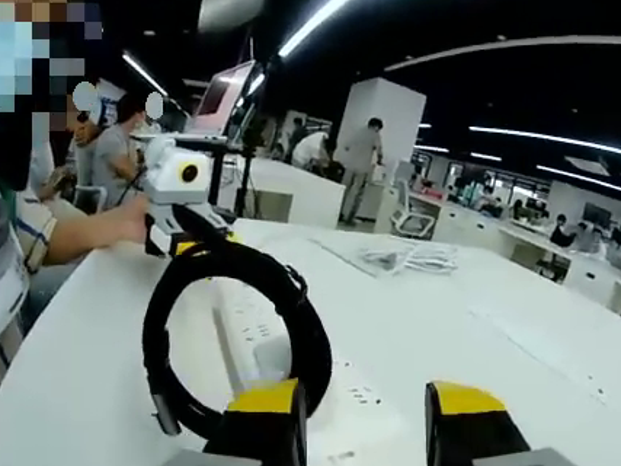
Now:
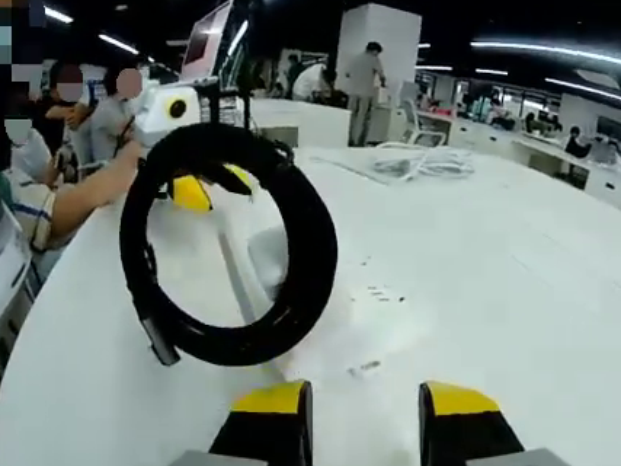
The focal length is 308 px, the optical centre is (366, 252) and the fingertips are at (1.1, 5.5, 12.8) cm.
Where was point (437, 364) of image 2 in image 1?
[409, 456]
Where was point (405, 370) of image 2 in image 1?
[378, 460]
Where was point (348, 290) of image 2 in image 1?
[333, 392]
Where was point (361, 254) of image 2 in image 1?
[346, 354]
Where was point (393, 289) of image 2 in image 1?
[372, 392]
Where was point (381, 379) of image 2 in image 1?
out of view
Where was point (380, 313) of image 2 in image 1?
[358, 413]
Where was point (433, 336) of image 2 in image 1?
[405, 434]
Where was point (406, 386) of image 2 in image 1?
out of view
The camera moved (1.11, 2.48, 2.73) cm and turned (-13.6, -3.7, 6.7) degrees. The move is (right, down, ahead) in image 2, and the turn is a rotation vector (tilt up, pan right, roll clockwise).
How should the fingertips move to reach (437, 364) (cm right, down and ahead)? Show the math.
Match in image 1: (409, 456)
Lens distortion: too large to triangulate
Depth by eye ~ 17.5 cm
Right of the camera ~ 4.3 cm
Down from the camera ~ 6.8 cm
Offset = (right, down, depth) - fingertips = (4.3, 6.8, 17.5) - (1.1, 5.5, 12.8) = (3.2, 1.3, 4.7) cm
Between the fingers? no
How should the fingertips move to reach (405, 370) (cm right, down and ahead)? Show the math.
Match in image 1: (378, 460)
Lens distortion: too large to triangulate
Depth by eye ~ 16.9 cm
Right of the camera ~ 2.2 cm
Down from the camera ~ 6.9 cm
Offset = (right, down, depth) - fingertips = (2.2, 6.9, 16.9) - (1.1, 5.5, 12.8) = (1.1, 1.4, 4.1) cm
Between the fingers? no
